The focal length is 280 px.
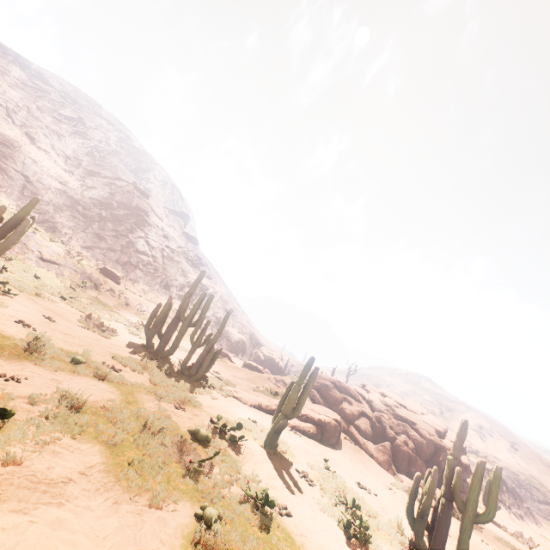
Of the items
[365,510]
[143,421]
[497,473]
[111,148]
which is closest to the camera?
[143,421]

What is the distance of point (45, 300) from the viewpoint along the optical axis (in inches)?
559

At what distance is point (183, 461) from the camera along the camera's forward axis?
602 cm

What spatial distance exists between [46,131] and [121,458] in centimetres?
7240

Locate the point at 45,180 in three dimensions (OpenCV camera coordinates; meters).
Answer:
(-34.33, -14.23, 41.22)

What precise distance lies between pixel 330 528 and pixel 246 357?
4342 centimetres

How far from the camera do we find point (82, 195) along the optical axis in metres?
46.6

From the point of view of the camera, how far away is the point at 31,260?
19.6m

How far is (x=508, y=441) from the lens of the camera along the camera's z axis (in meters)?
60.3

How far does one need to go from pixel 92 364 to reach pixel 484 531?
2044 cm

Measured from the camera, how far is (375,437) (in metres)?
18.7

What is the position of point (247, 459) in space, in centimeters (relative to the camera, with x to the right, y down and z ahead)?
(-80, 527, 787)

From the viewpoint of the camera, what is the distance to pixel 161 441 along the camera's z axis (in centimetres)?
613

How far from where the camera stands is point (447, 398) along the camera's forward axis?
7150 cm

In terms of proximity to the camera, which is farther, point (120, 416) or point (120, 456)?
point (120, 416)

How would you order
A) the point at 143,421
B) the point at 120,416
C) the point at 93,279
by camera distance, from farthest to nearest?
1. the point at 93,279
2. the point at 143,421
3. the point at 120,416

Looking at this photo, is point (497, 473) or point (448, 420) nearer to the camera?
point (497, 473)

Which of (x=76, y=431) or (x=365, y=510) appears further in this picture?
(x=365, y=510)

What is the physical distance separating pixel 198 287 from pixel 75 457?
45.4 meters

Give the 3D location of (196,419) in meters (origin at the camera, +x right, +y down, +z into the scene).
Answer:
(-2.47, 4.54, 8.62)

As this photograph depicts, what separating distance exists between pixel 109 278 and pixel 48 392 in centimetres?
2549

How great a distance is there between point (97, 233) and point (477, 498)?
48.8 m

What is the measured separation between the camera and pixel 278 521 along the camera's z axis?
572 centimetres
